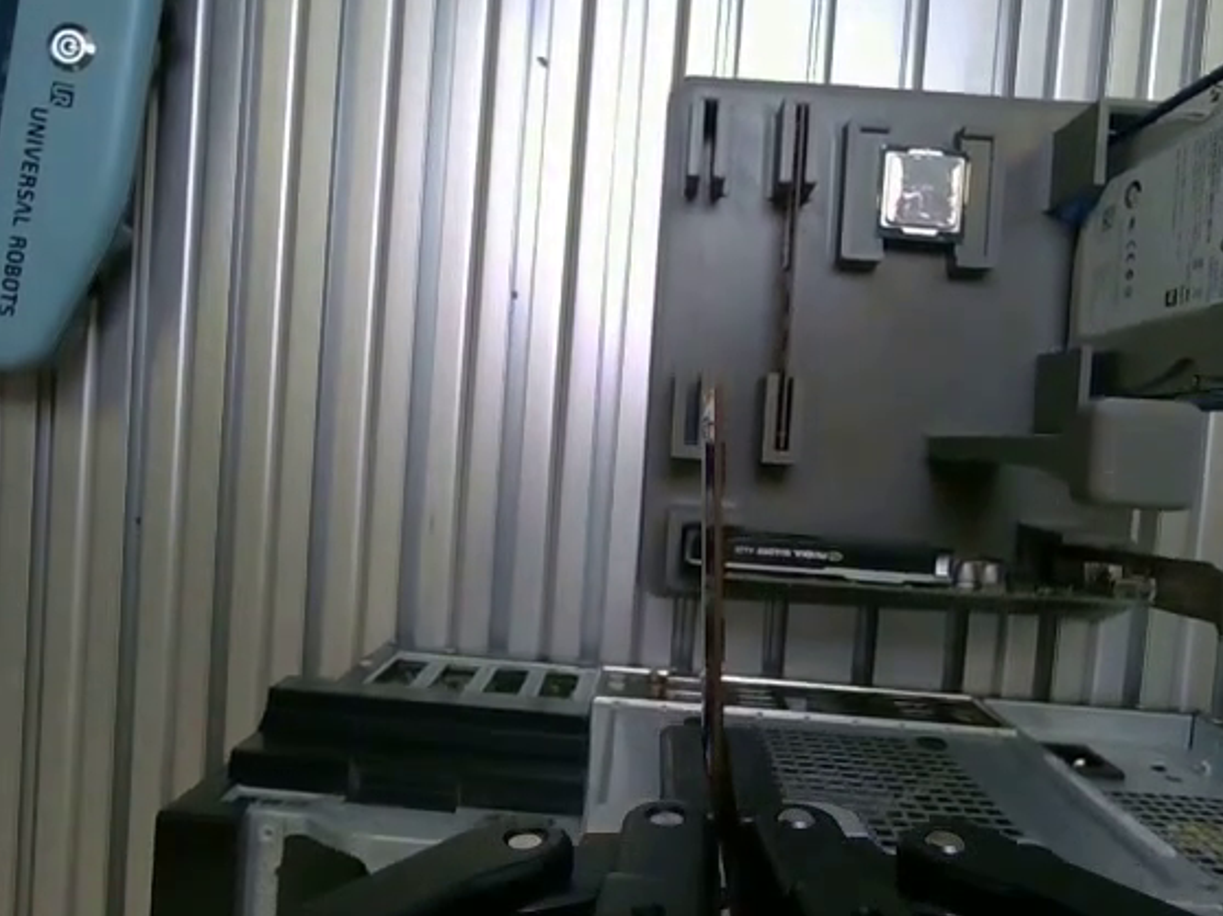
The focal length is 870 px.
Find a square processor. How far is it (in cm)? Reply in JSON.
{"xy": [923, 193], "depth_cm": 34.4}
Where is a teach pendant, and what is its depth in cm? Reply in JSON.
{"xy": [36, 150], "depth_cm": 31.9}
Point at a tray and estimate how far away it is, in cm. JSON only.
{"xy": [888, 367], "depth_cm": 35.9}
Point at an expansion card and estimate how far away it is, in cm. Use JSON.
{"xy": [934, 566], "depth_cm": 29.2}
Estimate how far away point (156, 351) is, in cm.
36.1
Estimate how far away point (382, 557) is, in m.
0.36
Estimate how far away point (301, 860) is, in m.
0.21
